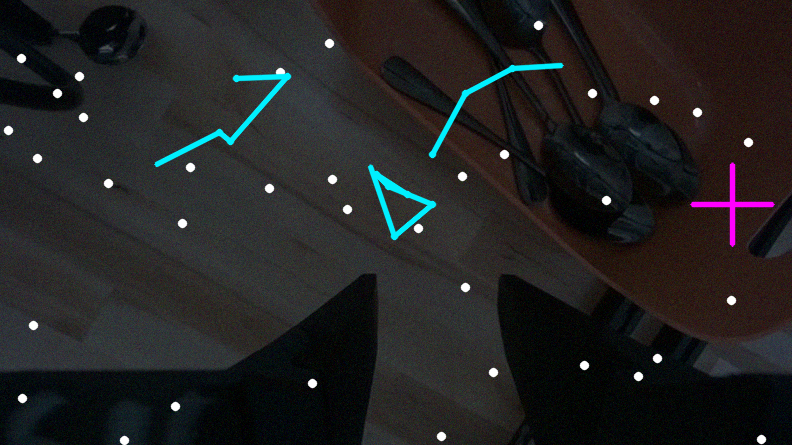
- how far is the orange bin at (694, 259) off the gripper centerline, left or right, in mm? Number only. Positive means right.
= +159
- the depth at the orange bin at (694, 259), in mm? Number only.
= 231
